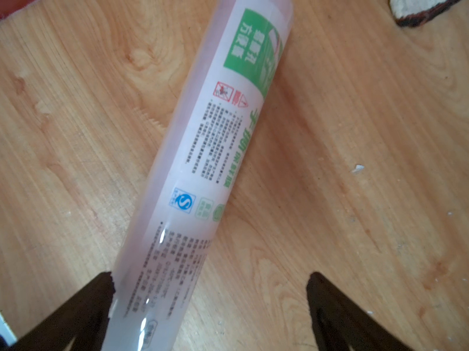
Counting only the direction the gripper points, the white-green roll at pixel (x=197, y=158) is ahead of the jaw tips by 34 millimetres.
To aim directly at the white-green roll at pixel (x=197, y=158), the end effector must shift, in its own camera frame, up.
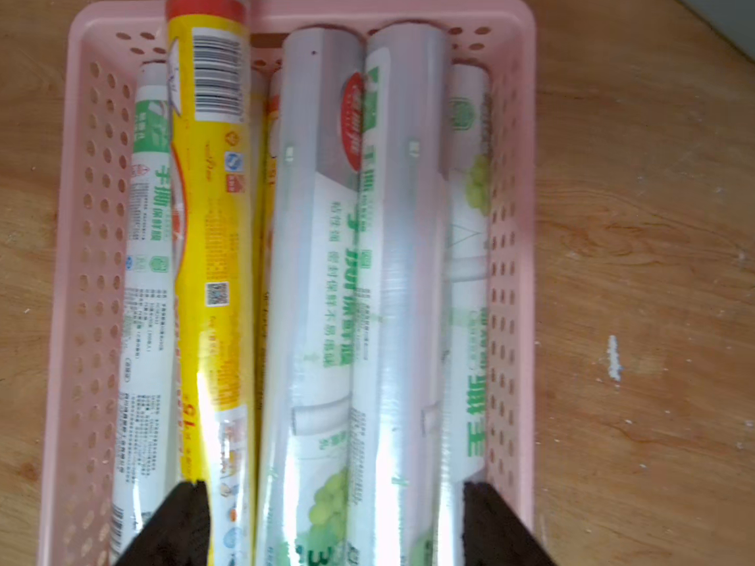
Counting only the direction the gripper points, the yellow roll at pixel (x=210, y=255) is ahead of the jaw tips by 143 millimetres.
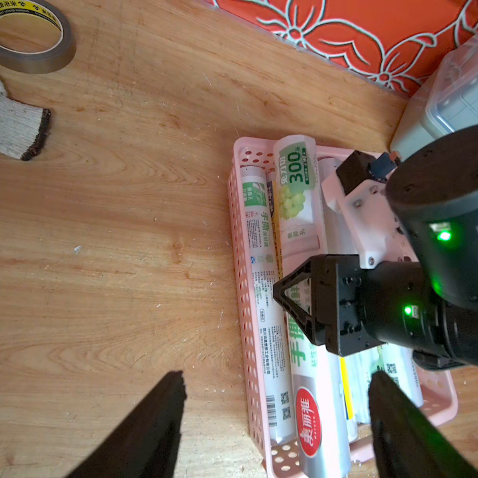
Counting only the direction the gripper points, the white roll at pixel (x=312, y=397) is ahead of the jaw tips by 90 millimetres.
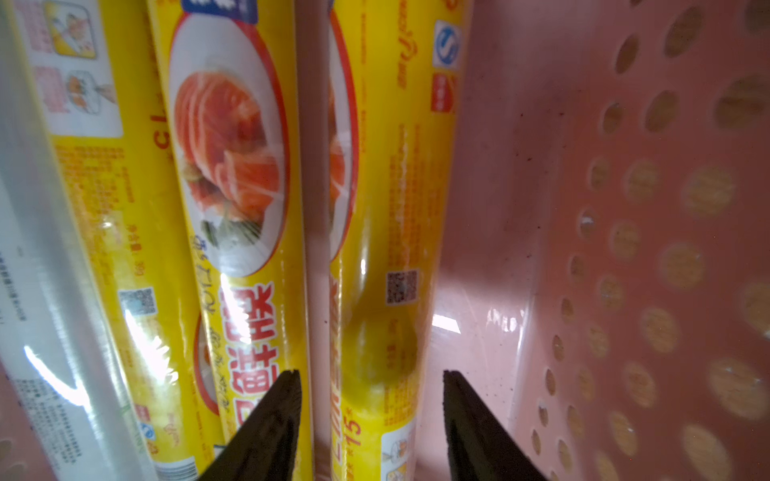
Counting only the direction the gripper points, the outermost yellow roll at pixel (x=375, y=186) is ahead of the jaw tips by 7 millimetres.
